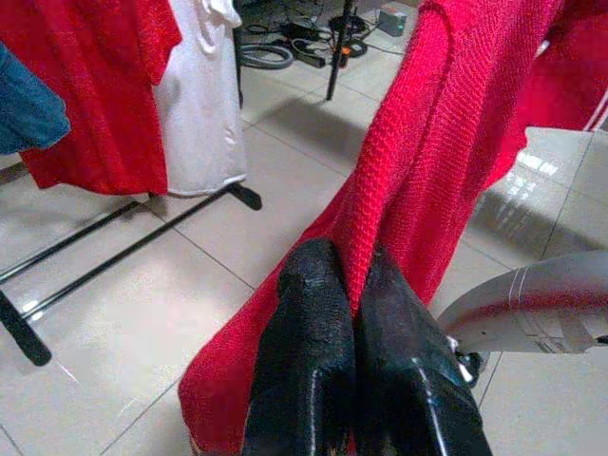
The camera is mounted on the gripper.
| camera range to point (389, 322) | 0.06 m |
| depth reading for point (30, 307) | 0.86 m |
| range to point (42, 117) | 0.62 m |
